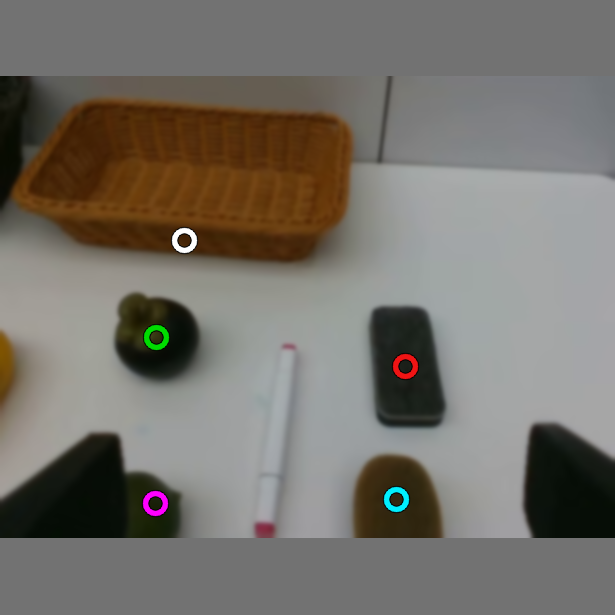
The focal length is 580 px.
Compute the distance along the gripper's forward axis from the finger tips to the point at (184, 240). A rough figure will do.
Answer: around 41 cm
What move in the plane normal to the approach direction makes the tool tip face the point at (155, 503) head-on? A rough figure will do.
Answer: 9 cm left, 15 cm down
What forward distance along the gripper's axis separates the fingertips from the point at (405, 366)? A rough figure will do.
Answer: around 30 cm
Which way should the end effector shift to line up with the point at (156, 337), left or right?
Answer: left
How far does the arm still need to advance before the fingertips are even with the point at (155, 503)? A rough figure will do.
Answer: around 17 cm
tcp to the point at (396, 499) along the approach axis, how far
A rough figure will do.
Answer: around 18 cm
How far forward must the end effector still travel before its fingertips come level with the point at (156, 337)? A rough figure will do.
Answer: around 28 cm
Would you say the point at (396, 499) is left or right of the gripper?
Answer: right
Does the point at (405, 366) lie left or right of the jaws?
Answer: right
